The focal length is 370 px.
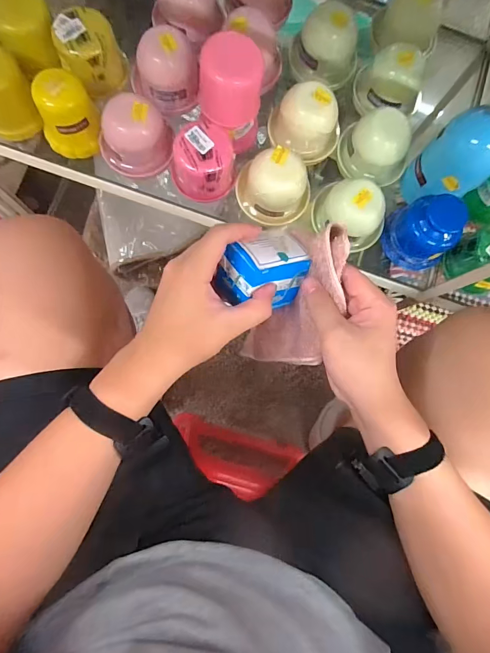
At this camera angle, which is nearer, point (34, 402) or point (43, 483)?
point (43, 483)

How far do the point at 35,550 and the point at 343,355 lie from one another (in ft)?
0.936

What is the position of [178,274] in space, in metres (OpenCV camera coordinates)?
(-0.055, -0.044, 0.309)

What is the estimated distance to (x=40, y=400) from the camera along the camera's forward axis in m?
0.349

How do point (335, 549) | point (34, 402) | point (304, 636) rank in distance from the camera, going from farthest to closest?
point (335, 549) → point (34, 402) → point (304, 636)

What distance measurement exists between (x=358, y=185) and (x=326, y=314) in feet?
0.625

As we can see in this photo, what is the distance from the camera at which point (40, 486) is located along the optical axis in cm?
29.0

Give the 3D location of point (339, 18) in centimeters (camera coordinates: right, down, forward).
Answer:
(11.6, -37.6, 45.1)

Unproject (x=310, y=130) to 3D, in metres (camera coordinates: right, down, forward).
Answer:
(0.081, -0.241, 0.454)

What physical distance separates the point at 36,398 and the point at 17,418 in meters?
0.026

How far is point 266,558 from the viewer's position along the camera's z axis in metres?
0.351

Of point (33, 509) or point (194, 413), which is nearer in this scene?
point (33, 509)

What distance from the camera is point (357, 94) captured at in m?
0.505

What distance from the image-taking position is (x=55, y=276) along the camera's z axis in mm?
356

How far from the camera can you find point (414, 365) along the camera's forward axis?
17.22 inches

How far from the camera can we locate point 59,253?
14.29 inches

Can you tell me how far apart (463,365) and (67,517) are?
1.330 ft

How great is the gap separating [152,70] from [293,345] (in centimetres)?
37.4

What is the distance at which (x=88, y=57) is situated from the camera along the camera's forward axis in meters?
0.434

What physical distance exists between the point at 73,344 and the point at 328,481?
1.112ft

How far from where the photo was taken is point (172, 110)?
1.677 feet

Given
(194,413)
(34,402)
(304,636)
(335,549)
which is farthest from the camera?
(194,413)

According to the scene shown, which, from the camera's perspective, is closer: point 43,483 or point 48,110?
point 43,483
